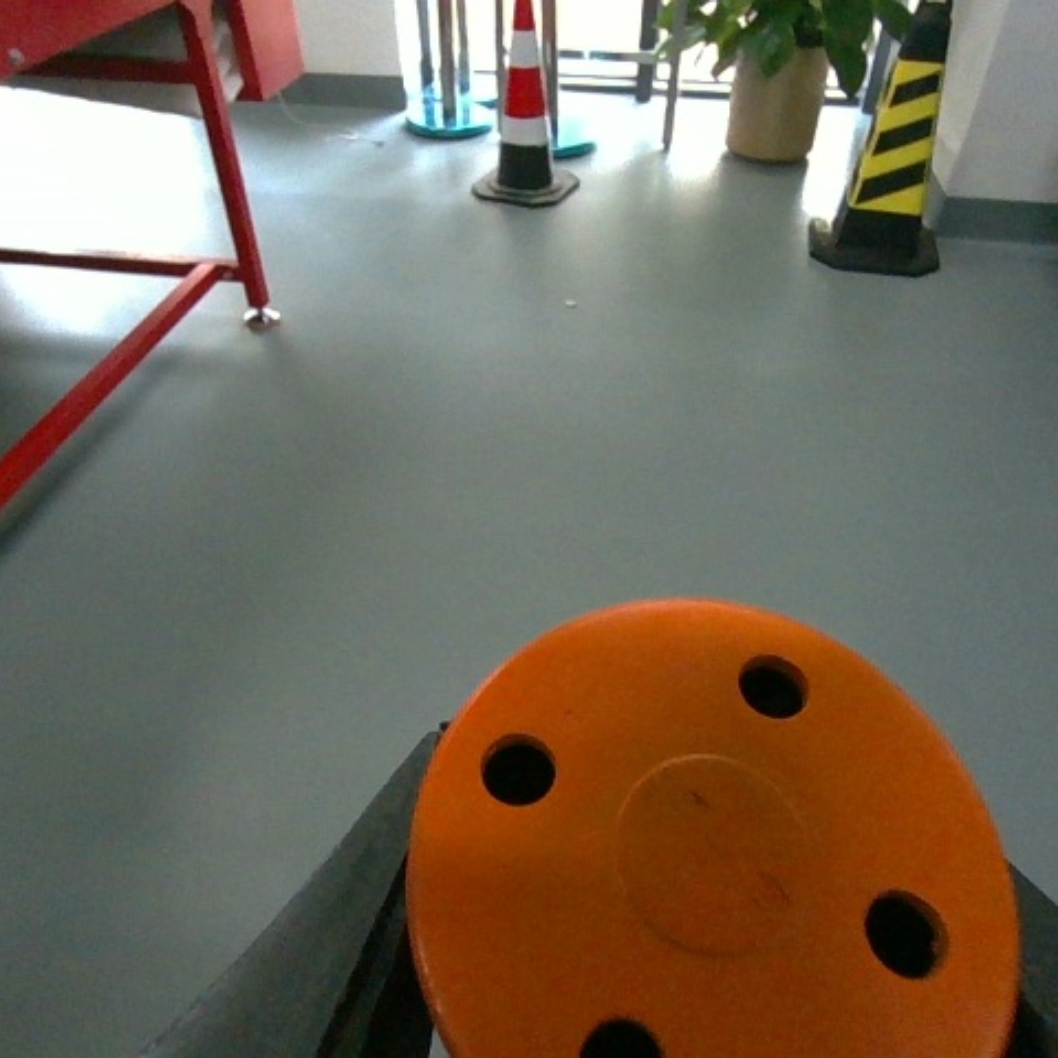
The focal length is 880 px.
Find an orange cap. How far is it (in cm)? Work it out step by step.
Position in the image: (704, 847)
Endpoints: (411, 828), (997, 828)
Apparent span = 997 - 411 = 586 px
Real span ~ 4.4 cm
Depth = focal length * real span / apparent span = 880 * 4.4 / 586 = 6.6 cm
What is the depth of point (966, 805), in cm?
6.6
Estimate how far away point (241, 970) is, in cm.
6.5
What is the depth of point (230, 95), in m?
1.944
